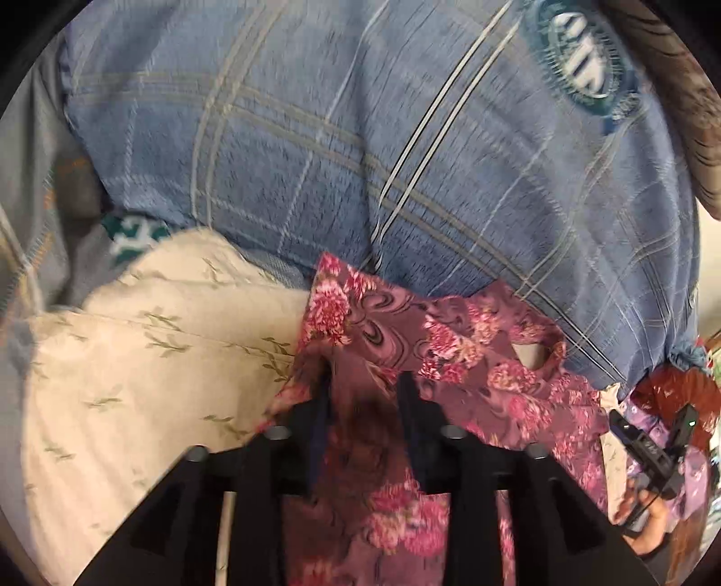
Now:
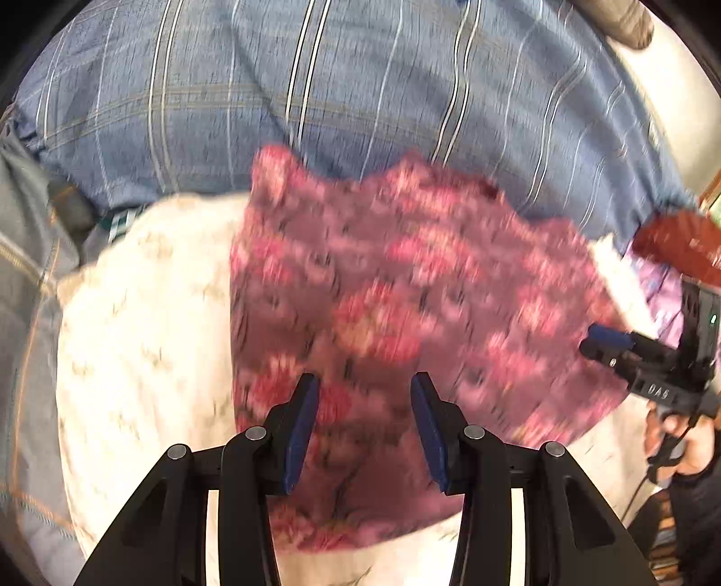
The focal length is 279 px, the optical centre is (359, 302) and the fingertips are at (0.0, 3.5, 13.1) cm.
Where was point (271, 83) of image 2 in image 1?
[381, 146]
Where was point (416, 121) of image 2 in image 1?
[512, 256]
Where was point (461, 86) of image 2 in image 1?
[571, 232]
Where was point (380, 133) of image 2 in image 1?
[473, 256]
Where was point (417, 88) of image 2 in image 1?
[530, 220]
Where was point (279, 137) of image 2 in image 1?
[360, 221]
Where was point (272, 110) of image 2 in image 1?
[367, 184]
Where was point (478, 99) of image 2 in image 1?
[579, 248]
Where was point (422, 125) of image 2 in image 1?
[515, 262]
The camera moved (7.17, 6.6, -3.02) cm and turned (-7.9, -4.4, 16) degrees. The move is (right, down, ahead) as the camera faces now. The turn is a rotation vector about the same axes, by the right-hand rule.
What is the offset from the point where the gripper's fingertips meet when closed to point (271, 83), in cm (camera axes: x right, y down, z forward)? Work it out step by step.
In image 1: (381, 146)
Lens distortion: too large to triangulate
Estimated depth ≈ 18.4 cm
Right of the camera ≈ -8.0 cm
Down from the camera ≈ -19.9 cm
From the fingertips = (right, down, depth) - fingertips = (-8.0, -19.9, 18.4) - (0.0, 3.5, 13.1) = (-8.0, -23.4, 5.3) cm
Between the fingers? no
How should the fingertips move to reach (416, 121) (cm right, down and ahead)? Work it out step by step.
In image 1: (512, 256)
Lens distortion: too large to triangulate
Estimated depth ≈ 21.6 cm
Right of the camera ≈ 5.3 cm
Down from the camera ≈ -16.9 cm
From the fingertips = (right, down, depth) - fingertips = (5.3, -16.9, 21.6) - (0.0, 3.5, 13.1) = (5.3, -20.4, 8.5) cm
Between the fingers? no
